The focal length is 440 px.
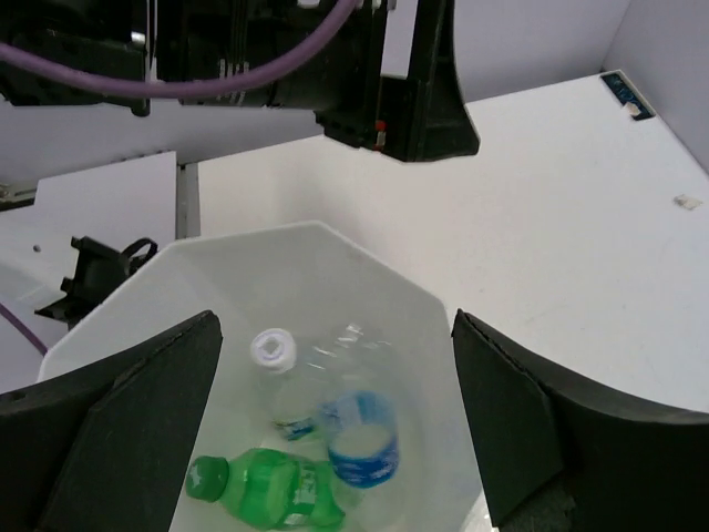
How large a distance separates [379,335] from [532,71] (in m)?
0.629

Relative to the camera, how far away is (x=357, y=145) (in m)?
0.297

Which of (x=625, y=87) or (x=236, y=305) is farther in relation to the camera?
(x=625, y=87)

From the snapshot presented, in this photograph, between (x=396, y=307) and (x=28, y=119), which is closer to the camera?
(x=396, y=307)

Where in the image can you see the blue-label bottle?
(361,437)

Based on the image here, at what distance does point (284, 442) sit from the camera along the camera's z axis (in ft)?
1.225

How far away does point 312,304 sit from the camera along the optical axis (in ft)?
0.998

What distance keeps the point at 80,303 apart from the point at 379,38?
1.210 ft

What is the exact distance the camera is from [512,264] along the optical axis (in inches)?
21.54

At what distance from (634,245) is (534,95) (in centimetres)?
29.6

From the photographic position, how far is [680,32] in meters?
0.582

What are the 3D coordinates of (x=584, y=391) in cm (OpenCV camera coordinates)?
(4.3, 2.2, 8.0)

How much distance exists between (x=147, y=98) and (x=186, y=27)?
40 millimetres

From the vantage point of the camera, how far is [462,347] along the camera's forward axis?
136 mm

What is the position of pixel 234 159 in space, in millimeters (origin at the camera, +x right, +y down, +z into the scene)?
(-190, -179, 682)

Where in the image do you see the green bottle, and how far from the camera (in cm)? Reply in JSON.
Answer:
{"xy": [271, 489], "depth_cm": 29.8}

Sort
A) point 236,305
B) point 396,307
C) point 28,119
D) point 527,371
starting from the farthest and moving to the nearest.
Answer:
point 28,119 → point 236,305 → point 396,307 → point 527,371

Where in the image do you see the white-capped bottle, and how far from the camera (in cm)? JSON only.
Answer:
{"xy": [273, 367], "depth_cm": 30.1}

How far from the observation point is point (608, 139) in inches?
24.88

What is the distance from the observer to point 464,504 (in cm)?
19.5
